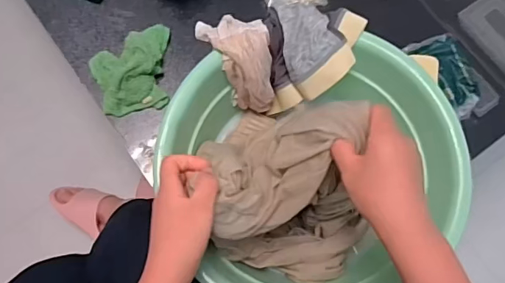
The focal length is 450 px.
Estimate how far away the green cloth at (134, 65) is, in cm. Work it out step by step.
Opposite edges: (130, 32), (130, 113)
Real size ≈ 11.7 cm
Apparent size = 113 - 32 = 81 px
Distance from the camera = focal length * real size / apparent size = 450 * 11.7 / 81 = 65.0 cm
